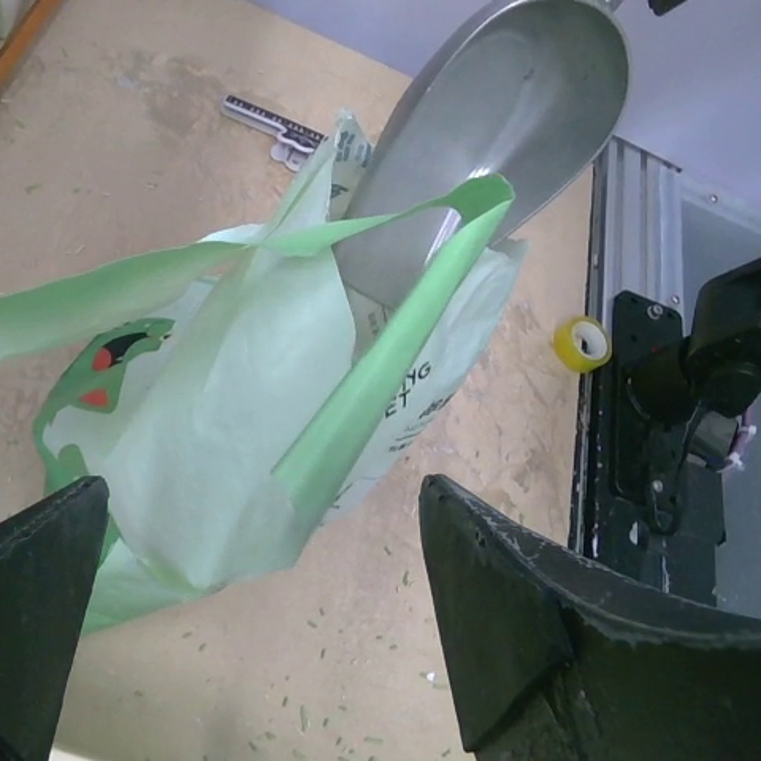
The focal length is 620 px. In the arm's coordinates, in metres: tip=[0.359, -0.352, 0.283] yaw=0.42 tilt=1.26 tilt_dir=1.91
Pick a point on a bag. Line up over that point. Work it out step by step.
Bag: at (237, 413)
Spot straight below the gripper: (175, 592)
Error right in the image ≈ -0.004 m
Error up in the image ≈ 0.029 m
Image right, in the arm's axes = (cos(yaw), sin(yaw)) = (cos(0.42), sin(0.42)) = (0.913, 0.408)
Image up, in the arm's axes = (-sin(yaw), cos(yaw)) = (-0.408, 0.913)
Move = error right × image right + error up × image up = -0.004 × (0.913, 0.408) + 0.029 × (-0.408, 0.913) = (-0.015, 0.025) m
New position = tip + move = (0.359, -0.352) + (-0.015, 0.025) = (0.344, -0.327) m
Distance to move = √((-0.015)² + 0.025²) = 0.029 m
Lined up before moving (within 0.02 m)? 0.029 ≥ 0.02, so no
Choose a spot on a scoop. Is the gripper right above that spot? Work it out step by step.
Scoop: at (519, 99)
Spot straight below the gripper: (175, 592)
Error right in the image ≈ 0.106 m
Error up in the image ≈ 0.171 m
Image right, in the arm's axes = (cos(yaw), sin(yaw)) = (cos(0.42), sin(0.42)) = (0.913, 0.408)
Image up, in the arm's axes = (-sin(yaw), cos(yaw)) = (-0.408, 0.913)
Move = error right × image right + error up × image up = 0.106 × (0.913, 0.408) + 0.171 × (-0.408, 0.913) = (0.027, 0.199) m
New position = tip + move = (0.359, -0.352) + (0.027, 0.199) = (0.386, -0.153) m
Distance to move = √(0.027² + 0.199²) = 0.201 m
Lined up (within 0.02 m)? 0.201 ≥ 0.02, so no
